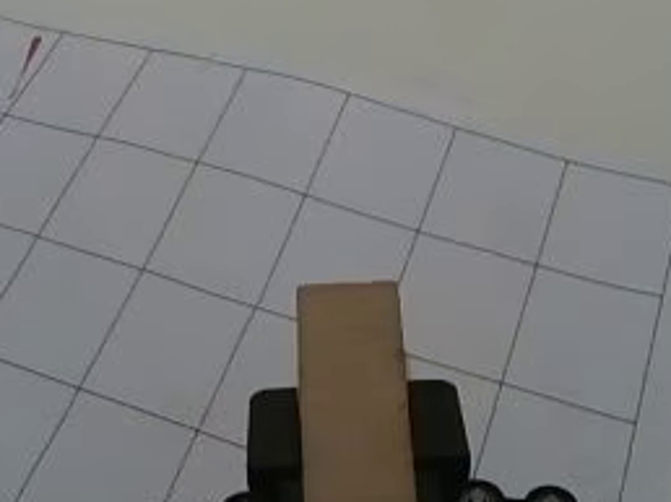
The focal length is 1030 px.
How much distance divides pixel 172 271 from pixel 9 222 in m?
0.040

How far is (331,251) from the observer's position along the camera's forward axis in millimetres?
221

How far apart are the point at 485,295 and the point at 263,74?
0.074 metres

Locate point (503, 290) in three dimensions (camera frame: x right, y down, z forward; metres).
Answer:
(0.035, 0.008, 0.216)

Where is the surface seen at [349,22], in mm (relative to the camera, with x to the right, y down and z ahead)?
(4, -56, 246)

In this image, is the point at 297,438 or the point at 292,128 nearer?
the point at 297,438

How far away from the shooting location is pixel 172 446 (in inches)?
8.06

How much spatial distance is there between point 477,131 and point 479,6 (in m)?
0.035

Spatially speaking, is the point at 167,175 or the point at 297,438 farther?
the point at 167,175

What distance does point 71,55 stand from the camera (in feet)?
0.807

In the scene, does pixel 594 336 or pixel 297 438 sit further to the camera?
pixel 594 336

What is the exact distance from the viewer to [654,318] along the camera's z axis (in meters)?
0.211

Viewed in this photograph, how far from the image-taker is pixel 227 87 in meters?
0.239

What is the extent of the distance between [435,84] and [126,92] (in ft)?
0.240

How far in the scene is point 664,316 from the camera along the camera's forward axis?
211 millimetres

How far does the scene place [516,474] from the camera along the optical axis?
0.201 meters

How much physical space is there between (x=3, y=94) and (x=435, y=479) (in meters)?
0.147

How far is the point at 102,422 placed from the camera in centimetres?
20.8

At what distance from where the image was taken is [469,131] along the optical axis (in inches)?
9.18

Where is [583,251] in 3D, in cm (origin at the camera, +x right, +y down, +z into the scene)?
(5.3, 0.0, 21.9)

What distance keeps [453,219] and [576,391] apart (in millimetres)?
44
